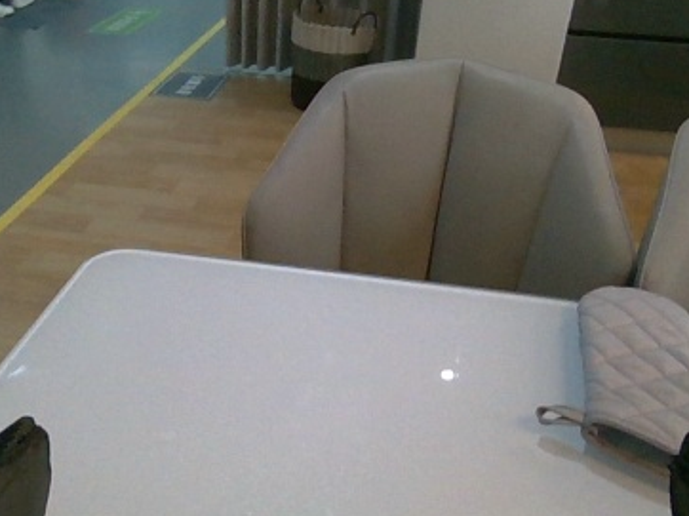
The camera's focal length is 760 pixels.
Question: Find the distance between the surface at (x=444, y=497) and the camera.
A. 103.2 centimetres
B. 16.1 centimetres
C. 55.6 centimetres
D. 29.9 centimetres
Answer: C

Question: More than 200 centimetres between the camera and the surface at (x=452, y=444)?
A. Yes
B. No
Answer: B

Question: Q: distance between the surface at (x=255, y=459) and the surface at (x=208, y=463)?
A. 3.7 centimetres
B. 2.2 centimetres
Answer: A

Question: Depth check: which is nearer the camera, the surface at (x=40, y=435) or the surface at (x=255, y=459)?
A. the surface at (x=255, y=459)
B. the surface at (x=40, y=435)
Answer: B

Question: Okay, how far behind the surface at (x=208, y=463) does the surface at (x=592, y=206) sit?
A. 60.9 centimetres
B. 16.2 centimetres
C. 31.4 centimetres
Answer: C

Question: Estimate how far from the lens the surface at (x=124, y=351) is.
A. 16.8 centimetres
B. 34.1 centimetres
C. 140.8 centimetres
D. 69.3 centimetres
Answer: D

